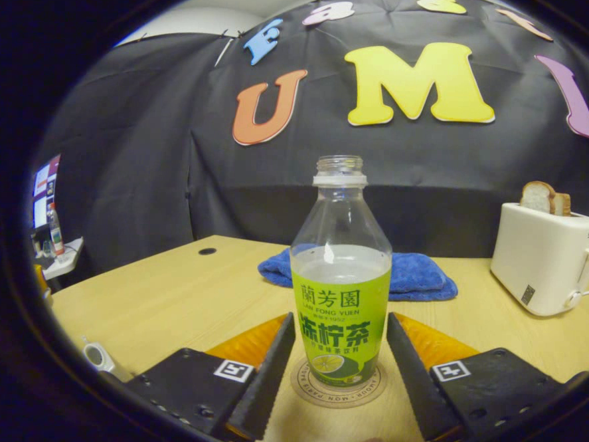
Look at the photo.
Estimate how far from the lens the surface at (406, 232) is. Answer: 429 mm.
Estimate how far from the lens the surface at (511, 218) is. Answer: 214 mm.
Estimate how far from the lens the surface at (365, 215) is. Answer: 112 mm.
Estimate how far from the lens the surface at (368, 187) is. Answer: 452 mm.
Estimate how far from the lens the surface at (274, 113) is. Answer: 627 mm.
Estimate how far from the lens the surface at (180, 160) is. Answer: 893 mm.
